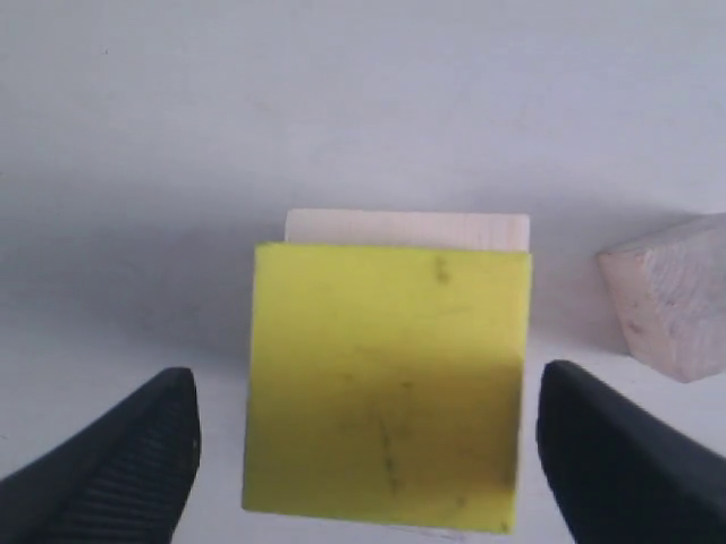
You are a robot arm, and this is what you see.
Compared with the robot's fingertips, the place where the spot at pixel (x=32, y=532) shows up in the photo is lower.
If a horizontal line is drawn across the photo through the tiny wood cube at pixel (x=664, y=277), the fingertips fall below it.
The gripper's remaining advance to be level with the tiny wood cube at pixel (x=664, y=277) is 80 millimeters.
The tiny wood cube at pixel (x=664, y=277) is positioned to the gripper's right.
